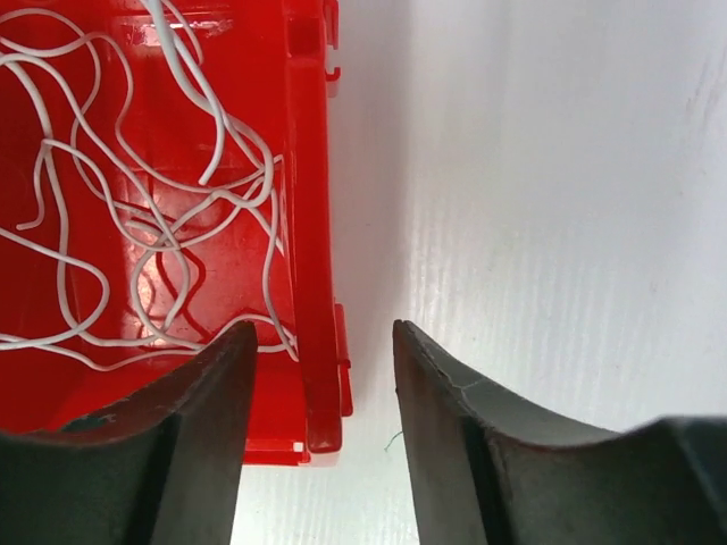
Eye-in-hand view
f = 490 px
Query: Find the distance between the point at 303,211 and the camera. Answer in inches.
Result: Approx. 5.0 inches.
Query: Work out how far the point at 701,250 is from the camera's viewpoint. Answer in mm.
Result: Approx. 209 millimeters.
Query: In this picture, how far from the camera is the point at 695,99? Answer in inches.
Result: Approx. 7.6 inches.
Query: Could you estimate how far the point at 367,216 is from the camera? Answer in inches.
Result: Approx. 7.8 inches.
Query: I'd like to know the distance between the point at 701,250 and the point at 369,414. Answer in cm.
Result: Approx. 15.3 centimeters.
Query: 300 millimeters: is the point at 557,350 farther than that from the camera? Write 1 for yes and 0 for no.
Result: 0
